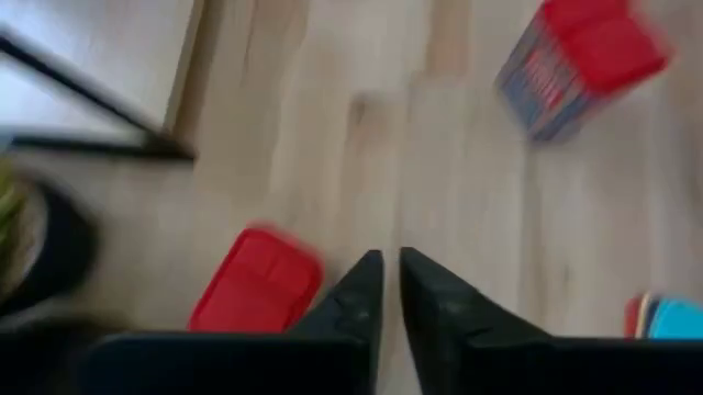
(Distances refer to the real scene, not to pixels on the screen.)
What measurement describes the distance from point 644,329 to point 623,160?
11.7 centimetres

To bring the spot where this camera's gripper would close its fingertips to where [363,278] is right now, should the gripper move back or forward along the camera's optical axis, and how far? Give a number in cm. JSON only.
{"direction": "back", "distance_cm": 2.8}

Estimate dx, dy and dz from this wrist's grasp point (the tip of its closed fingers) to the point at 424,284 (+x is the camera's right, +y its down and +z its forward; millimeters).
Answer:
(5, -1, -32)

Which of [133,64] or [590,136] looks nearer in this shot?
[133,64]

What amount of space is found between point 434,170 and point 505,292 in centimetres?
9.8

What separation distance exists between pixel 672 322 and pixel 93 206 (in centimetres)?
40.6

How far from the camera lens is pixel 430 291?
0.243ft

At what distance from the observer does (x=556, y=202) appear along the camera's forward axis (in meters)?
0.25

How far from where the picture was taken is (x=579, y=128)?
0.860 feet

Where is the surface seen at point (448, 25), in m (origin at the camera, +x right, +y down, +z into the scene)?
(0.077, -0.142, 0.286)

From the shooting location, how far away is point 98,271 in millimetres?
259

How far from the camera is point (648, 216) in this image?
24.9cm

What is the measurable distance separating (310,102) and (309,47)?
4.9 centimetres

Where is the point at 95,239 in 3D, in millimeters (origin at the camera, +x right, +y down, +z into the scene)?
(-191, 29, 261)

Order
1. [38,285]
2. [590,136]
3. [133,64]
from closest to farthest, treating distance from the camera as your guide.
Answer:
[38,285] < [133,64] < [590,136]

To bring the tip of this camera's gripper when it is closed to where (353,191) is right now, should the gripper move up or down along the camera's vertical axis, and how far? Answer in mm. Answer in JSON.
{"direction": "up", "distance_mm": 26}

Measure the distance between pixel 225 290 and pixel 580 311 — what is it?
22.8cm

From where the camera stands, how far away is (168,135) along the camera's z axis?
23.6cm

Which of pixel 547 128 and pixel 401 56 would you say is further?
pixel 401 56

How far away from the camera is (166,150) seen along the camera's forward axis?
0.25 meters

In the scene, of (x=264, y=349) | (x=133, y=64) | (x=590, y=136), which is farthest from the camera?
(x=590, y=136)

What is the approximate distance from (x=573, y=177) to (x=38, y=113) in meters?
0.38

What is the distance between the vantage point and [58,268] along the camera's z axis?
223 millimetres

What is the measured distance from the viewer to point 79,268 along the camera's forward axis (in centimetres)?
24.6

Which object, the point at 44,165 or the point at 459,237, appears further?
the point at 44,165

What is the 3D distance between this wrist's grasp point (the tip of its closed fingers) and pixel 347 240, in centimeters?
14.7

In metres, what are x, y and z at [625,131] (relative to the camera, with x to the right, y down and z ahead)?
(0.202, -0.052, 0.261)
